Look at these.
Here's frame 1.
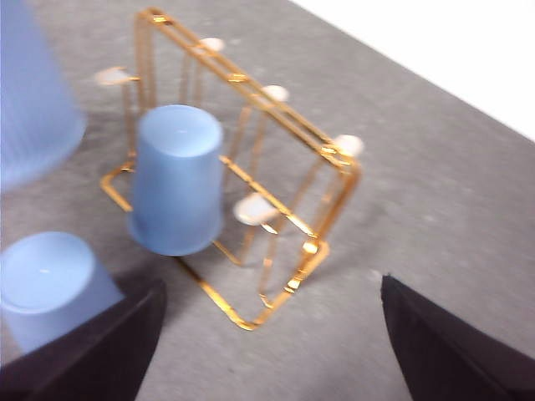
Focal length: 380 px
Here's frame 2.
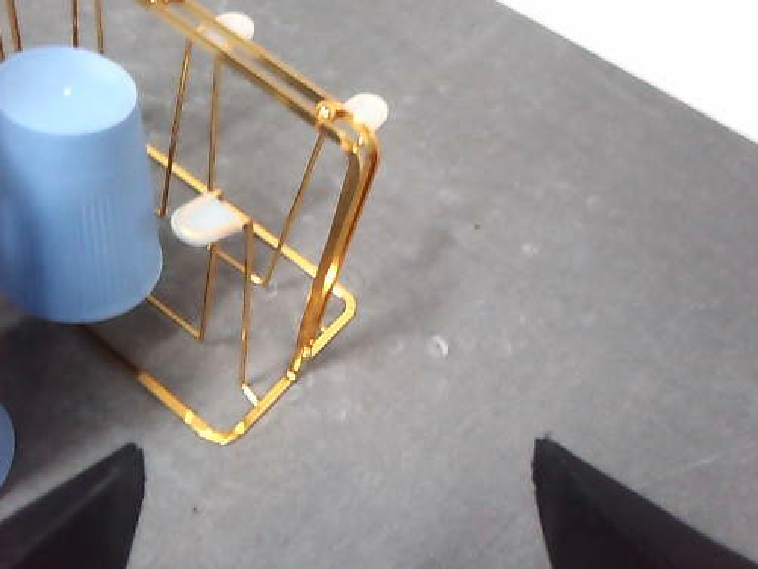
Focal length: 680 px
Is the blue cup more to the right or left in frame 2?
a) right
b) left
b)
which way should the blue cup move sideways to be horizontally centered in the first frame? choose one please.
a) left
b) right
b)
